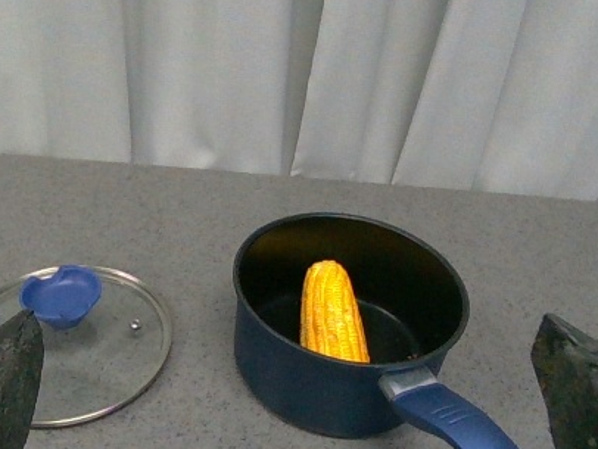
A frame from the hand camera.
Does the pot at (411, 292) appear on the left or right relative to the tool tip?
Right.

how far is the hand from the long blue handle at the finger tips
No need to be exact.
0.27 m.

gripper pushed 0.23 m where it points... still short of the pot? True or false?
True.

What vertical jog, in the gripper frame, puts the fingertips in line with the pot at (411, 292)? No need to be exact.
Down: 0.22 m.

